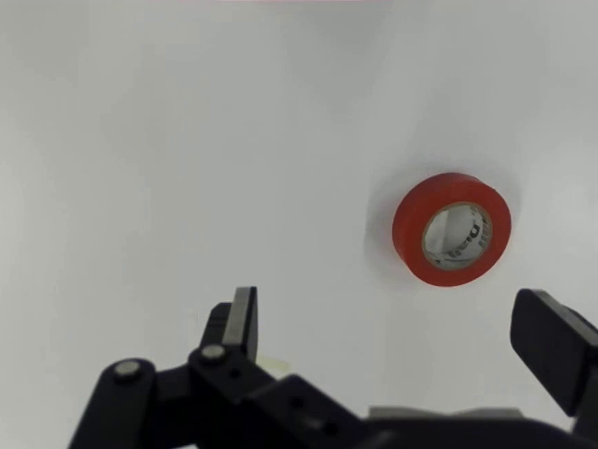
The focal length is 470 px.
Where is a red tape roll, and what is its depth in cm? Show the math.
Position in the image: (451, 224)
Endpoints: (410, 269), (491, 188)
Apparent size = √((491 − 410)² + (269 − 188)²) = 115 px
Real size ≈ 6.4 cm
Distance = focal length × real size / apparent size = 470 × 6.4 / 115 = 26.2 cm
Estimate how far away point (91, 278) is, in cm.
27.2
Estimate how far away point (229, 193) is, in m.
0.26
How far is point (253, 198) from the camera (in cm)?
26.5
